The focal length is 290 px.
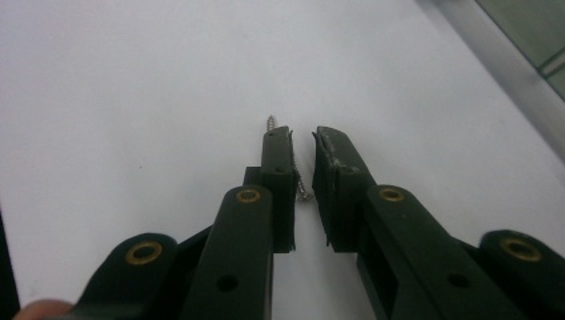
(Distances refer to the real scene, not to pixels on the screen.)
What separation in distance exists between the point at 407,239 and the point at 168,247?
5.0cm

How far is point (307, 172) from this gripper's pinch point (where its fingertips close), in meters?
0.002

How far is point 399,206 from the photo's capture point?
7.0 cm

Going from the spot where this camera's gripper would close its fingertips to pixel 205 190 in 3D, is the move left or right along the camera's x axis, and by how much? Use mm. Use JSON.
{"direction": "left", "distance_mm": 41}

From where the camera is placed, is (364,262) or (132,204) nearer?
(364,262)

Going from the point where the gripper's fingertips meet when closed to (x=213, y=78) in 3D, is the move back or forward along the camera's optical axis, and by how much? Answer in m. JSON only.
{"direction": "forward", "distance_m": 0.020}

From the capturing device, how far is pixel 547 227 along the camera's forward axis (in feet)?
0.324

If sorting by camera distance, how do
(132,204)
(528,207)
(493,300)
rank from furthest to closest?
(132,204) > (528,207) > (493,300)

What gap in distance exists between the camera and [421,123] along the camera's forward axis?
0.114 m

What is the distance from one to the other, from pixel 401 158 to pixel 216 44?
9.7cm

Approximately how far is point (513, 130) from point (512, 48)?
0.034 m

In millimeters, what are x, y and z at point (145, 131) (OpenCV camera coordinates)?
(-62, -13, 131)

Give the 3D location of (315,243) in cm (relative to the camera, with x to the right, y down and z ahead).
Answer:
(1.2, 3.1, 10.9)

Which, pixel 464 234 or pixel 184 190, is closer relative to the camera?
pixel 464 234

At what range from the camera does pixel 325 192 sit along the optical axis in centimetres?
8.6

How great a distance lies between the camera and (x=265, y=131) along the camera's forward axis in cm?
12.3

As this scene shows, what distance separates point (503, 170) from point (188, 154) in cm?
12.3

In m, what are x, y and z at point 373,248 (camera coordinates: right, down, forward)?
(0.022, 0.022, 0.071)

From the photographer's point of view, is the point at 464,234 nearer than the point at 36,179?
Yes

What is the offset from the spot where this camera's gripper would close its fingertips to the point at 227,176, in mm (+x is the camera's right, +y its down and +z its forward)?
(-32, 1, 9)

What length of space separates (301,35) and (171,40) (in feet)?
0.209

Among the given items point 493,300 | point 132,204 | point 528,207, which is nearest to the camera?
point 493,300

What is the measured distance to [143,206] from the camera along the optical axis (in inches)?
4.87

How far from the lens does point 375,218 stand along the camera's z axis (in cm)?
6.8

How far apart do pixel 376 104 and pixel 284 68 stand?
43mm

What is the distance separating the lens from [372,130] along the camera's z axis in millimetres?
116

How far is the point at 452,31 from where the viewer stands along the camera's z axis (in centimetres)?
12.1
